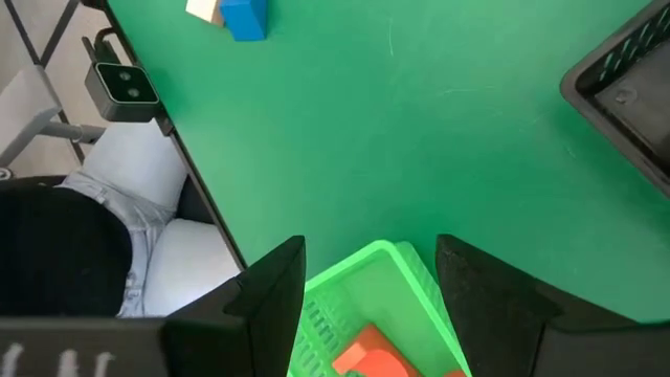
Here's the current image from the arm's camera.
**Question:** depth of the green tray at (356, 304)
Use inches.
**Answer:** 9.4 inches

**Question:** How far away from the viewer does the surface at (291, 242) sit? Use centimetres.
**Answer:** 9.9 centimetres

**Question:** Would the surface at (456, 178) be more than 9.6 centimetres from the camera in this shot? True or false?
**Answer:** true

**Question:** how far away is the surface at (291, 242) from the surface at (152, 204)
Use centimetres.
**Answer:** 73.1 centimetres

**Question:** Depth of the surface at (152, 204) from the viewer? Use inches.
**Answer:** 28.5 inches

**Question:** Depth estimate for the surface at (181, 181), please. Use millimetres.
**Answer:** 748 millimetres

